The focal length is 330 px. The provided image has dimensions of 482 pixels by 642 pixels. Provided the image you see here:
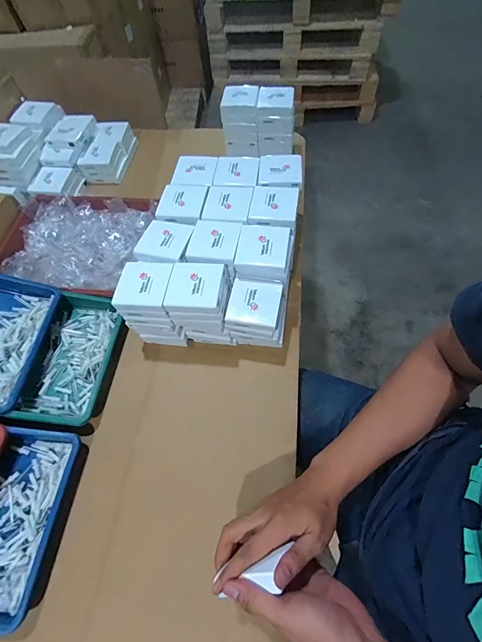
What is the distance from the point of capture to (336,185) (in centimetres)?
173.1

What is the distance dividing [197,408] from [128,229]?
0.420m

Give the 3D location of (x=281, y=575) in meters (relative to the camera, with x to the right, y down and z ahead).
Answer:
(0.042, 0.257, 0.344)

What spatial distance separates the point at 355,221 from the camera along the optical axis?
171.7 centimetres

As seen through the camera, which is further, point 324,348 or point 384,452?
point 324,348

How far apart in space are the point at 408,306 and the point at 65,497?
147.5cm

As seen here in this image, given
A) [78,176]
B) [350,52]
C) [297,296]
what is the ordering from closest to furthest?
1. [297,296]
2. [78,176]
3. [350,52]

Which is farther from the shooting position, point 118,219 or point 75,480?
point 118,219

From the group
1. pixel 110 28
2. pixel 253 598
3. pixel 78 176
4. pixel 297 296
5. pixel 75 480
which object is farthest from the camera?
pixel 110 28

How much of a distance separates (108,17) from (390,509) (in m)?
1.837

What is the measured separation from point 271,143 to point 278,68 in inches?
57.53

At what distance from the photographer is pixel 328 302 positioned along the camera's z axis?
152.0 cm

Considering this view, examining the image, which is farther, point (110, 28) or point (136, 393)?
point (110, 28)

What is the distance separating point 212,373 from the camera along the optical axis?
2.030ft

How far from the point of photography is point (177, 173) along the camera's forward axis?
0.655 metres

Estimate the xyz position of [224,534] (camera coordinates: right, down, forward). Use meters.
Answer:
(-0.019, 0.258, 0.414)

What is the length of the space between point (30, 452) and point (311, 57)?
2.269 m

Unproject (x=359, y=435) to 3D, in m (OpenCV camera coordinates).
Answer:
(0.162, 0.154, 0.447)

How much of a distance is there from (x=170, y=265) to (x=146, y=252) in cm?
5.7

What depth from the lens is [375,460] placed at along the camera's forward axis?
43.0cm

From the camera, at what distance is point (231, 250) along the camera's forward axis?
0.548 m

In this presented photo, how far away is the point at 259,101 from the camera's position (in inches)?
29.32

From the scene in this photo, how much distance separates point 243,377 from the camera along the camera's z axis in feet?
2.013
